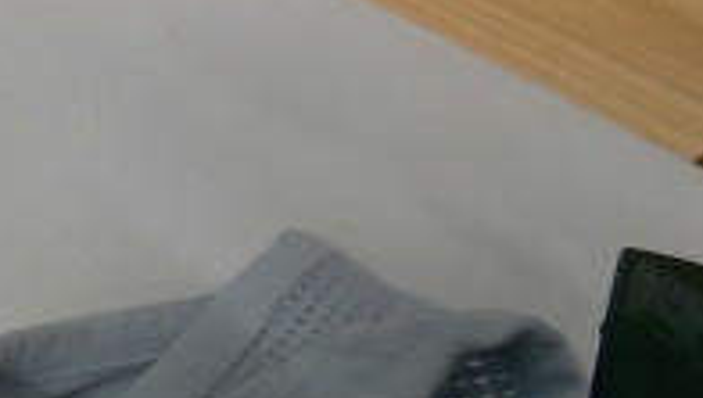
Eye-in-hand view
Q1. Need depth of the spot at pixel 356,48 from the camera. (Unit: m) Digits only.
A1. 0.244

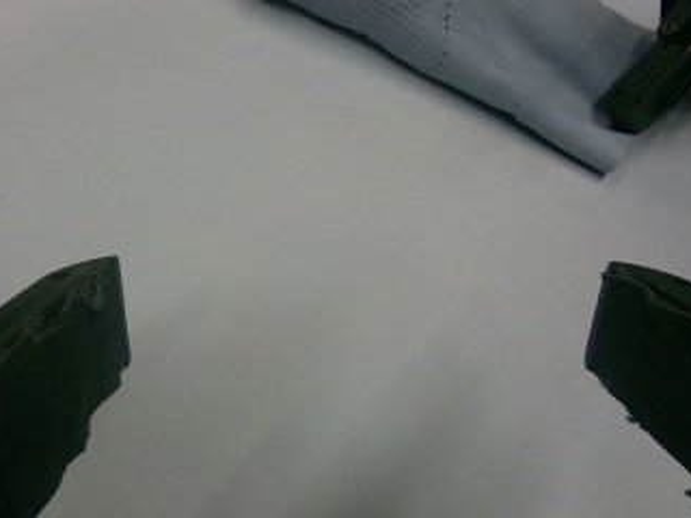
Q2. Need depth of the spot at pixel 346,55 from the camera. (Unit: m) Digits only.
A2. 0.282

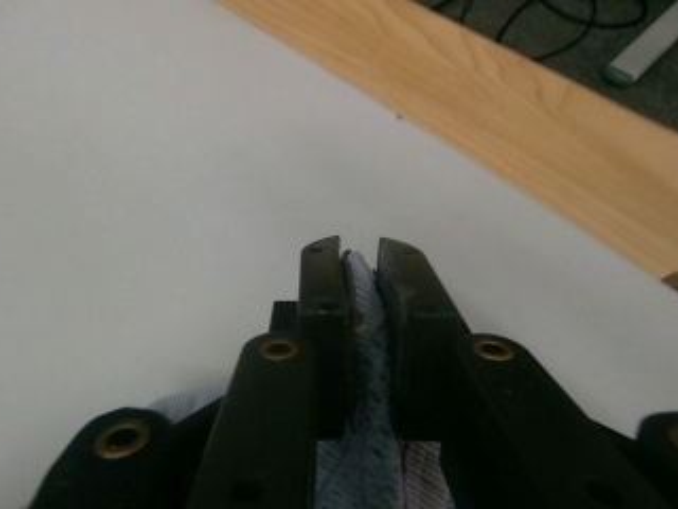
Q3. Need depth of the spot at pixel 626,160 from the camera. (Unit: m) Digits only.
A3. 0.231

